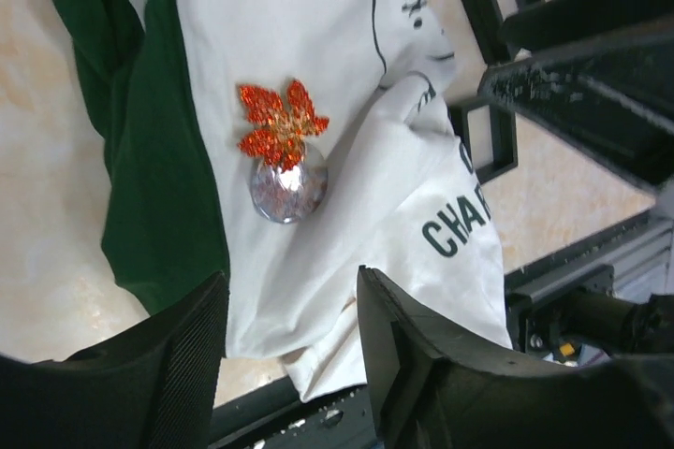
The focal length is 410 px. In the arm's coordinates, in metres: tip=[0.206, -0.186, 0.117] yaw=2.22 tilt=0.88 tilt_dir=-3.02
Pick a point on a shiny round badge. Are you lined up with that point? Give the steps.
Shiny round badge: pixel (288, 192)
Spot straight below the gripper: (233, 248)
Error right in the image ~ 0.029 m
Error up in the image ~ 0.027 m
Image right, in the arm's axes = (cos(yaw), sin(yaw)) = (cos(2.22), sin(2.22)) = (-0.605, 0.797)
Image up, in the arm's axes = (-sin(yaw), cos(yaw)) = (-0.797, -0.605)
Move = error right * image right + error up * image up = 0.029 * (-0.605, 0.797) + 0.027 * (-0.797, -0.605) = (-0.039, 0.007) m
New position = tip + move = (0.206, -0.186) + (-0.039, 0.007) = (0.167, -0.179) m
Length of the move = sqrt((-0.039)**2 + 0.007**2) = 0.040 m
Lined up (within 0.02 m)? 0.040 >= 0.02, so no
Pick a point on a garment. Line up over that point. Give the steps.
Garment: pixel (365, 50)
Spot straight below the gripper: (233, 248)
Error right in the image ~ 0.068 m
Error up in the image ~ 0.100 m
Image right, in the arm's axes = (cos(yaw), sin(yaw)) = (cos(2.22), sin(2.22)) = (-0.605, 0.797)
Image up, in the arm's axes = (-sin(yaw), cos(yaw)) = (-0.797, -0.605)
Move = error right * image right + error up * image up = 0.068 * (-0.605, 0.797) + 0.100 * (-0.797, -0.605) = (-0.121, -0.006) m
New position = tip + move = (0.206, -0.186) + (-0.121, -0.006) = (0.085, -0.192) m
Length of the move = sqrt((-0.121)**2 + (-0.006)**2) = 0.121 m
Lined up before moving (within 0.02 m)? 0.121 >= 0.02, so no
